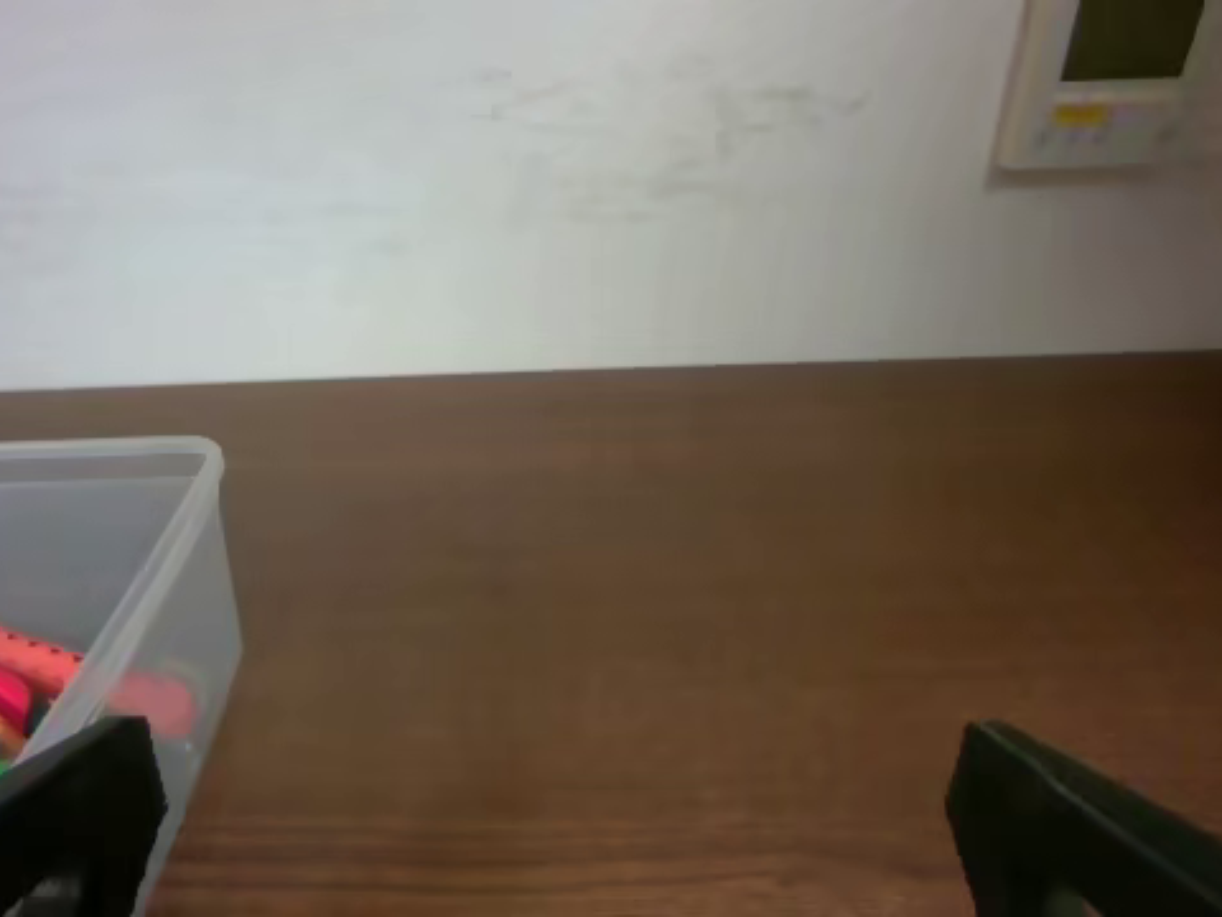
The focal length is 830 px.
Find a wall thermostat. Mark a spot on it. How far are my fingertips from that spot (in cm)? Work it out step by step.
Where the fingertips would meet: at (543, 759), depth ≈ 9.5 cm
Wall thermostat: at (1116, 54), depth ≈ 52.9 cm
Ahead = object depth - fingertip depth = 52.9 - 9.5 = 43.4 cm
Right of the fingertips ≈ 37.0 cm
Down from the fingertips ≈ -29.4 cm
Distance = √(ahead² + right² + down²) = √(43.4² + 37.0² + (-29.4)²) = 64.2 cm
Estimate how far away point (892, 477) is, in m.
0.48
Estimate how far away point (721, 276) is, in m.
0.61
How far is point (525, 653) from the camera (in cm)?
36.1
